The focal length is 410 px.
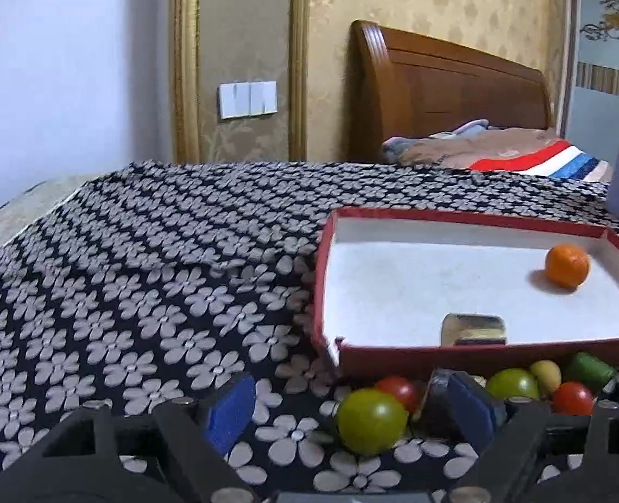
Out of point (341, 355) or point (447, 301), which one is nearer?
point (341, 355)

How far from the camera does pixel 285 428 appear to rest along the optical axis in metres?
0.198

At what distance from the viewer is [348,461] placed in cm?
17.6

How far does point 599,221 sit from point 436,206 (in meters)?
0.271

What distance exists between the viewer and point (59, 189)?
64.9 centimetres

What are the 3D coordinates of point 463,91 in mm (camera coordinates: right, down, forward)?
(650, -708, 1578)

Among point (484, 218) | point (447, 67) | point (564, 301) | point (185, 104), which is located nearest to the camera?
point (564, 301)

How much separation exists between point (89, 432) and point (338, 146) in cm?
133.2

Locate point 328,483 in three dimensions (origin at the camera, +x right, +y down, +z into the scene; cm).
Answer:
(0.7, 10.6, 16.6)

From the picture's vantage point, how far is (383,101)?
124.5 centimetres

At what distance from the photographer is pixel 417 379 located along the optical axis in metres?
0.226

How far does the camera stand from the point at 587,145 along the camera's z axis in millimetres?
2879

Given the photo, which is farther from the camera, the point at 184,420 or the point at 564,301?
the point at 564,301

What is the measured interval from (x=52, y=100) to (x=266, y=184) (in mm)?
619

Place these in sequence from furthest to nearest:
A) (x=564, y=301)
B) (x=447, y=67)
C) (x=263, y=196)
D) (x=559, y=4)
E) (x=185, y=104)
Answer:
(x=559, y=4) > (x=447, y=67) > (x=185, y=104) > (x=263, y=196) > (x=564, y=301)

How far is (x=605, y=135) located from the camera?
8.911 ft

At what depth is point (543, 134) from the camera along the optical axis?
1811 millimetres

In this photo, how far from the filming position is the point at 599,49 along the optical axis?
2.541 m

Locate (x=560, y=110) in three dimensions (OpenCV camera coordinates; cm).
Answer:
(200.2, -120.6, 272.3)

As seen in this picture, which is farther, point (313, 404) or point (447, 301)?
point (447, 301)

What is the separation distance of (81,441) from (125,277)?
29.8 centimetres

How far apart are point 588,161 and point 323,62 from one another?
1.588m

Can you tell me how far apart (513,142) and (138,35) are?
1407 millimetres
